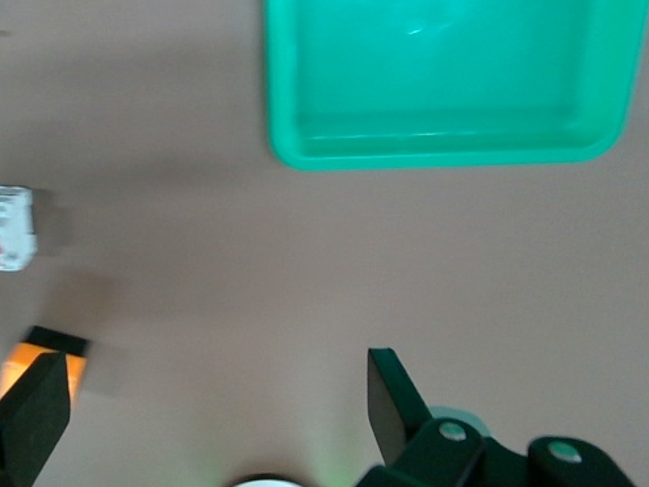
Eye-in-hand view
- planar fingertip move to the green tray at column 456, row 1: Right: 20.3cm, up: 18.2cm.
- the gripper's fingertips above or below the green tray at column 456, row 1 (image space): Below.
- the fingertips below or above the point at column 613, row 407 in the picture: Above.
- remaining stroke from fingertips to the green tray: 32.3cm.
